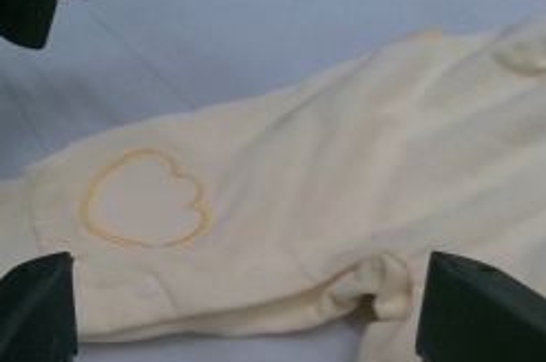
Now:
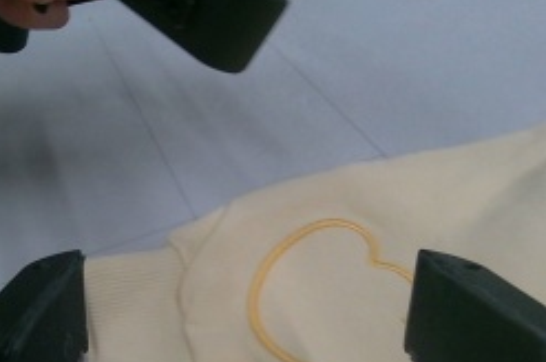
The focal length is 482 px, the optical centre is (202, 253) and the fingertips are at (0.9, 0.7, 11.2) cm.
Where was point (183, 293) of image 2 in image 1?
[32, 203]
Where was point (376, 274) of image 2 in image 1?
[176, 182]
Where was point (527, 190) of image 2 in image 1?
[282, 123]
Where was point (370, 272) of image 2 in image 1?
[171, 181]
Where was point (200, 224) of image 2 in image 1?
[45, 160]
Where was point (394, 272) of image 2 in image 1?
[188, 180]
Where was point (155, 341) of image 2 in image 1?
[13, 234]
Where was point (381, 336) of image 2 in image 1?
[173, 217]
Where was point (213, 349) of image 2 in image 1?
[51, 233]
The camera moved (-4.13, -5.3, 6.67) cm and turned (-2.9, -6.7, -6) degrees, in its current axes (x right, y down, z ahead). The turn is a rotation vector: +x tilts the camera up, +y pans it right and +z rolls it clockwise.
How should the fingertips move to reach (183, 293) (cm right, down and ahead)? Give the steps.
Same point in image 1: (32, 203)
Lens distortion: small
Corrected for the turn = (32, 203) rotated by (2.9, 6.7, 6) degrees = (99, 166)
Parallax in y = 166 - 293 = -127 px
Pixels from centre = 166 - 253 = -87 px
Depth = (focal length * move down - pixels from centre * move ahead) / parallax = (482 * (-5.3) - (-87) * 6.67) / (-127) = (-2554.6 - (-580.29)) / (-127) = -1974.31 / (-127) = 15.5 cm
Right of the camera = (x - centre x) * depth / focal length = (183 - 202) * 15.5 / 482 = -0.6 cm
Down from the camera = (y - centre y) * depth / focal length = (293 - 253) * 15.5 / 482 = 1.3 cm
From the fingertips = (right, down, depth) - fingertips = (-0.6, 1.3, 15.5) - (0.9, 0.7, 11.2) = (-1.5, 0.6, 4.3) cm
Would closing now pinch that exact spot? no
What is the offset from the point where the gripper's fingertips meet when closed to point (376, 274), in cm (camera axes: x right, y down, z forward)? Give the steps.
Same point in image 1: (176, 182)
Lens distortion: small
Corrected for the turn = (176, 182) rotated by (2.9, 6.7, 6) degrees = (241, 157)
Parallax in x = 241 - 376 = -135 px
Pixels from centre = 241 - 202 = 39 px
Depth = (focal length * move right - pixels from centre * move ahead) / parallax = (482 * (-4.13) - 39 * 6.67) / (-135) = (-1990.66 - 260.13) / (-135) = -2250.79 / (-135) = 16.7 cm
Right of the camera = (x - centre x) * depth / focal length = (376 - 202) * 16.7 / 482 = 6.0 cm
Down from the camera = (y - centre y) * depth / focal length = (274 - 253) * 16.7 / 482 = 0.7 cm
From the fingertips = (right, down, depth) - fingertips = (6.0, 0.7, 16.7) - (0.9, 0.7, 11.2) = (5.1, 0.0, 5.5) cm
Would closing now pinch that exact spot? no
